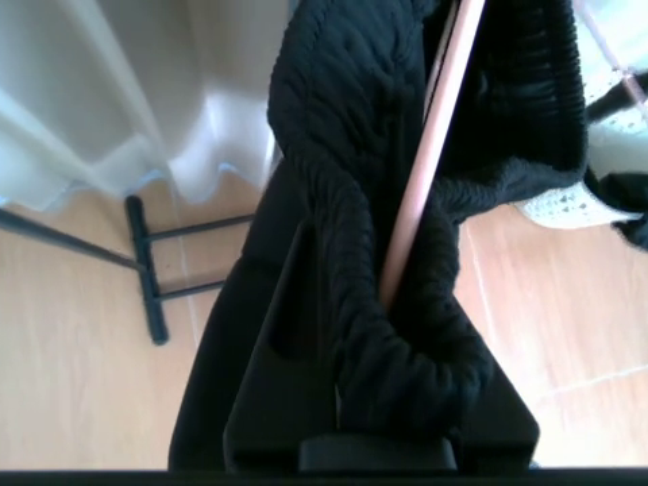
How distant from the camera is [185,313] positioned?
1.200 metres

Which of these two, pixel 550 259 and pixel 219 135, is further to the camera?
pixel 550 259

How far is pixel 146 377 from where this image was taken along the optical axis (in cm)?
116.0

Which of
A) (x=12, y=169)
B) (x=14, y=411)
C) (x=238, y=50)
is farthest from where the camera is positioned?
(x=14, y=411)

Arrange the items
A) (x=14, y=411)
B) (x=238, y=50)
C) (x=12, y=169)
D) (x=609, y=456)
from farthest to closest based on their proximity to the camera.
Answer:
(x=609, y=456) > (x=14, y=411) > (x=12, y=169) > (x=238, y=50)

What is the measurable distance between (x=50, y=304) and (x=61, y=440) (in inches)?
13.78

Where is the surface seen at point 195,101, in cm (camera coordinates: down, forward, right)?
(-26.7, 82.7, -24.3)

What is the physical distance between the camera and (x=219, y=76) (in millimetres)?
761

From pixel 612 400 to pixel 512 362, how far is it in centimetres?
35.3

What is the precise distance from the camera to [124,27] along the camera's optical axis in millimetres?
521

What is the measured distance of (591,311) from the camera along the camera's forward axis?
138.0cm

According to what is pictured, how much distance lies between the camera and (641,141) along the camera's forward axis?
127.1cm

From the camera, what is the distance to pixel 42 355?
1134mm

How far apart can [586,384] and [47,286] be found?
159.3 centimetres

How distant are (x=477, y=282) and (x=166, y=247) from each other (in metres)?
0.916

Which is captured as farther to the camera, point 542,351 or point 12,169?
point 542,351

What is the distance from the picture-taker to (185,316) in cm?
119.9

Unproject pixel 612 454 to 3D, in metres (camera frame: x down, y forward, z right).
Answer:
(0.647, 1.331, 0.881)

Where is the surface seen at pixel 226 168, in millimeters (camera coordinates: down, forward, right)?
(-216, 1263, -281)

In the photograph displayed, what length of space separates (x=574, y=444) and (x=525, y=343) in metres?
0.335

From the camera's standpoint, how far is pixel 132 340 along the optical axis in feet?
3.841

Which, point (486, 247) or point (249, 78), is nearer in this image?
point (249, 78)

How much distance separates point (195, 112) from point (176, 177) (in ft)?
0.671
